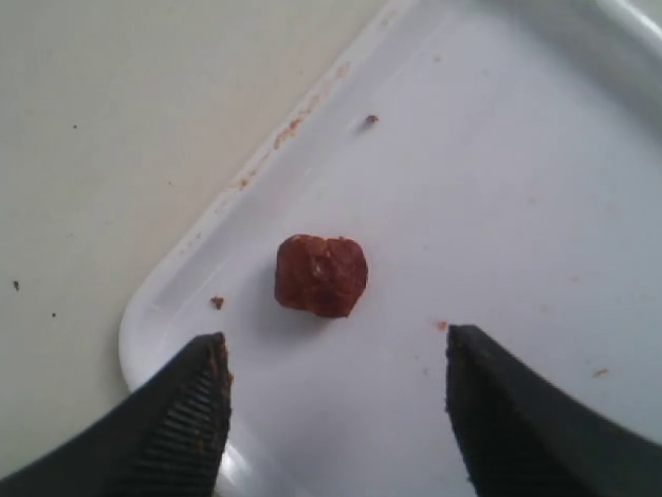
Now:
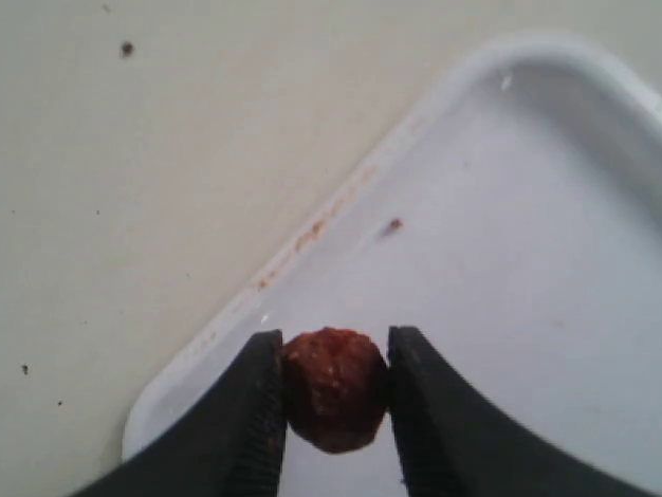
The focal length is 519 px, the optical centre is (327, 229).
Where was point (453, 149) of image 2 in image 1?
[424, 39]
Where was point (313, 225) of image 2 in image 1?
[290, 123]
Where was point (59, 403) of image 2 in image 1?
[53, 314]
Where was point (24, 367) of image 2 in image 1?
[16, 283]
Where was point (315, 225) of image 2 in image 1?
[292, 123]
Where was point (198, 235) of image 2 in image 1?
[177, 141]
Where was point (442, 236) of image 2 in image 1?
[415, 127]
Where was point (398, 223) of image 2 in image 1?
[373, 119]
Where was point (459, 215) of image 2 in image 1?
[431, 105]
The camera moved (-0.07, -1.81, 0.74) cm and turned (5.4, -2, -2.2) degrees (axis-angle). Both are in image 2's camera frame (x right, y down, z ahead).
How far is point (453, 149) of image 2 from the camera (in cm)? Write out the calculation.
Same point in image 1: (424, 39)
Lens distortion: small
With the camera's turn undone = (424, 39) rotated by (-5.4, 2, 2.2) degrees = (446, 96)
Disparity in y = 96 - 149 = -53 px
Pixels from centre = 96 - 229 = -133 px
Depth = (focal length * move down - pixels from centre * move ahead) / disparity = (519 * (-1.81) - (-133) * 0.74) / (-53) = (-939.39 - (-98.42)) / (-53) = -840.97 / (-53) = 15.9 cm
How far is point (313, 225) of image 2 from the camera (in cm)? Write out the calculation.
Same point in image 1: (290, 123)
Lens distortion: small
With the camera's turn undone = (290, 123) rotated by (-5.4, 2, 2.2) degrees = (312, 172)
Disparity in y = 172 - 225 = -53 px
Pixels from centre = 172 - 229 = -57 px
Depth = (focal length * move down - pixels from centre * move ahead) / disparity = (519 * (-1.81) - (-57) * 0.74) / (-53) = (-939.39 - (-42.18)) / (-53) = -897.21 / (-53) = 16.9 cm
